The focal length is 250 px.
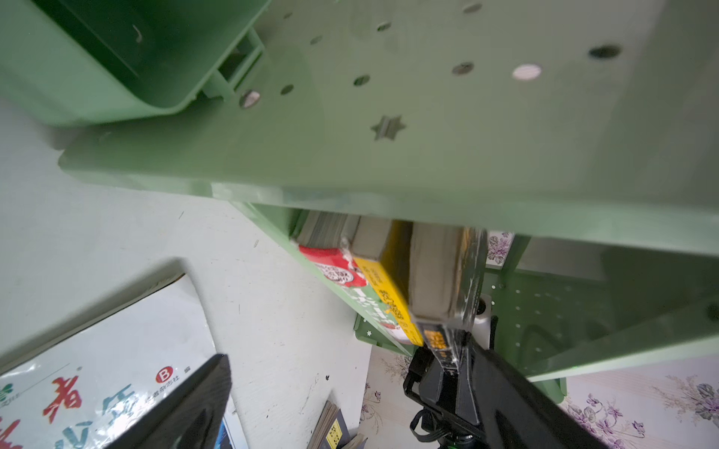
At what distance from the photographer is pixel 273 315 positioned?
300 mm

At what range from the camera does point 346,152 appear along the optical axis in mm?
69

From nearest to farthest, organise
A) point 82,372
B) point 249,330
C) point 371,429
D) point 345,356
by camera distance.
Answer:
point 82,372
point 249,330
point 345,356
point 371,429

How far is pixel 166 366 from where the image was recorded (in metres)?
0.185

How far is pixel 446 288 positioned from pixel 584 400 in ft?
2.432

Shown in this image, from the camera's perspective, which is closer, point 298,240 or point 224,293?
point 298,240

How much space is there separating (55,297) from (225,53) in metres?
0.155

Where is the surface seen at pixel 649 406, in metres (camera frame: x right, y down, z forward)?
(0.603, 0.354, 0.517)

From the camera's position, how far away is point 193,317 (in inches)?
7.79

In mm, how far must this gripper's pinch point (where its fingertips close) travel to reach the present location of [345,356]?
458

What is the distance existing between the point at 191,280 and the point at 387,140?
0.685 feet

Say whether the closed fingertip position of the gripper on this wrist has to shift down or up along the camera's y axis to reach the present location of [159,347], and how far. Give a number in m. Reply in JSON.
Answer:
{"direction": "down", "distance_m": 0.033}

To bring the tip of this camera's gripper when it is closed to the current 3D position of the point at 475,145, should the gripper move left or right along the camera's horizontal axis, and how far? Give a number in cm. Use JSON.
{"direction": "right", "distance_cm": 2.8}

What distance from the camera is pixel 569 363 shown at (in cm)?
16.1

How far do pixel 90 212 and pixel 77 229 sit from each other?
11 millimetres

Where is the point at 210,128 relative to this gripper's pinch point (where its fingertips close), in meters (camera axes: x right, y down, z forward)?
(-0.055, -0.084, 0.003)

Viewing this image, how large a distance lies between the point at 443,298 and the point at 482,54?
76 millimetres

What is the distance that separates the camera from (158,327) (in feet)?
0.580

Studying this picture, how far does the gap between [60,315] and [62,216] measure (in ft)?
0.170

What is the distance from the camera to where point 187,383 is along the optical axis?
2.98 inches

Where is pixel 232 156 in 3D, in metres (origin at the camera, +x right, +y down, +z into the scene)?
(-0.041, -0.020, 0.084)

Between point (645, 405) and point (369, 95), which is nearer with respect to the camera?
point (369, 95)

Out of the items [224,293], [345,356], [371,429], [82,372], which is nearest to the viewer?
[82,372]

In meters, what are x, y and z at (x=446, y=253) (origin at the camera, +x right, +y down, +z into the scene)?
(0.035, 0.012, 0.097)

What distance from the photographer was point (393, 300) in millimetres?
141

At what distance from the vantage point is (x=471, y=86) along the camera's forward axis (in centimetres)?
6.6

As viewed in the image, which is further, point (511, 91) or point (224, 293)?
point (224, 293)
